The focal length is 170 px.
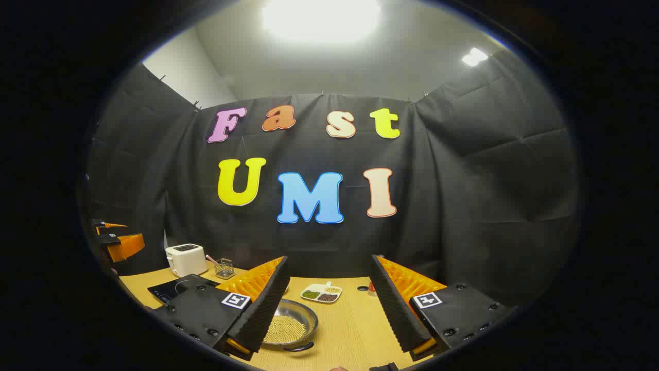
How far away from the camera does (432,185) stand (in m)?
0.832

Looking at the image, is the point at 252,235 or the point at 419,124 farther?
the point at 419,124

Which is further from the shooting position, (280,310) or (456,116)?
(456,116)

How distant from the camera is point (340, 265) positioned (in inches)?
31.89

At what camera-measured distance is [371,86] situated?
6.272 feet

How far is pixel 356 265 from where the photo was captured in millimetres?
811

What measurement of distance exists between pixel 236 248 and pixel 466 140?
1.440 m

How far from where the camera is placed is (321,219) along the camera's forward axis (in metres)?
0.855

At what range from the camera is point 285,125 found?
982 mm

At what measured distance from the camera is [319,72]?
5.887 ft

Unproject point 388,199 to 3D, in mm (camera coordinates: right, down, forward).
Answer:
(326, 62, 882)

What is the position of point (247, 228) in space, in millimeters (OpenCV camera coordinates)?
(-470, 252, 835)

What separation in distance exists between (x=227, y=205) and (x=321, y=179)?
594 mm

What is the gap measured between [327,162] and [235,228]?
2.292 feet

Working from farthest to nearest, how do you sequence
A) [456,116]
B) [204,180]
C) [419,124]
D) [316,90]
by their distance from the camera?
[316,90] > [419,124] > [204,180] > [456,116]

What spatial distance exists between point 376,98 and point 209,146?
129.7cm

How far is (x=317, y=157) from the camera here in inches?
36.63
